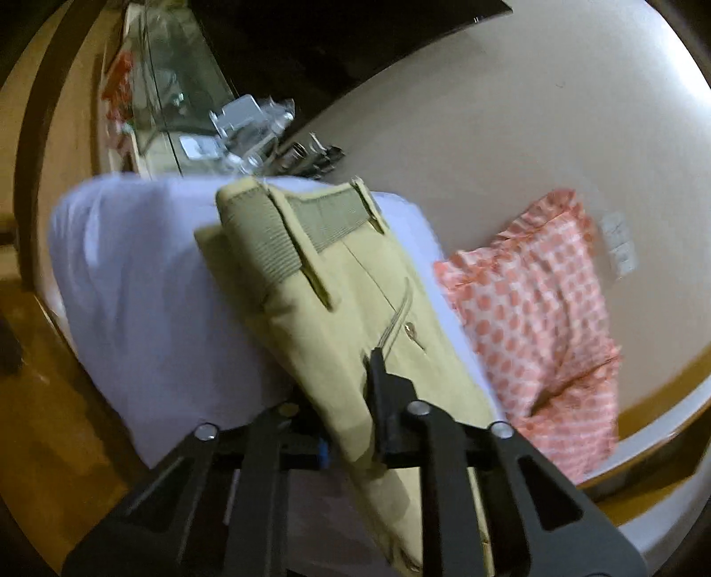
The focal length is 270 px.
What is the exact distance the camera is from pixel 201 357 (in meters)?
0.08

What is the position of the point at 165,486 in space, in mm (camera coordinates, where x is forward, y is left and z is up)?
(43, 48, -49)

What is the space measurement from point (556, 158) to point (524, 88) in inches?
7.78

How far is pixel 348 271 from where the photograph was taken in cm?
14.8

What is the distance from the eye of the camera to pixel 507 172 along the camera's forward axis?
1.778 feet

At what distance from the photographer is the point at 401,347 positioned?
15.2 centimetres

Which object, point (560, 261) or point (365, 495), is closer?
point (365, 495)

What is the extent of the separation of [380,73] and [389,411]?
0.78 metres

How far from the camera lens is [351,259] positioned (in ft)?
0.51

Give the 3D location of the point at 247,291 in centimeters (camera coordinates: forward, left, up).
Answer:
(9.1, 3.8, 0.0)

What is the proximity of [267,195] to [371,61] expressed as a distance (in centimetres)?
66.3

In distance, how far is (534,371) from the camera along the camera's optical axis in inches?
19.12

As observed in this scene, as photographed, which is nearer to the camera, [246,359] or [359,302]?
[246,359]

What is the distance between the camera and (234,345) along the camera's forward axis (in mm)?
97

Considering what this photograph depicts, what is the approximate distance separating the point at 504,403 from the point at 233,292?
0.59m

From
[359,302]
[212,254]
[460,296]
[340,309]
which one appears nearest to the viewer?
[212,254]

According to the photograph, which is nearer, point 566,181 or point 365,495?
point 365,495

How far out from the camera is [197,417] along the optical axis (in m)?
0.07

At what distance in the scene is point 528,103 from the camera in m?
0.45

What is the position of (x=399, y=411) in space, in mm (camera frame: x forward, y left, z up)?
(82, -15, -39)

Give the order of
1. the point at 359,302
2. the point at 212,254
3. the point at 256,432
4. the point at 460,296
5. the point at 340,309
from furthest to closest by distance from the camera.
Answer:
1. the point at 460,296
2. the point at 359,302
3. the point at 340,309
4. the point at 212,254
5. the point at 256,432

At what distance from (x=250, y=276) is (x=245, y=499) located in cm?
6.7

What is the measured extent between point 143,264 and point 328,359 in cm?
7.4
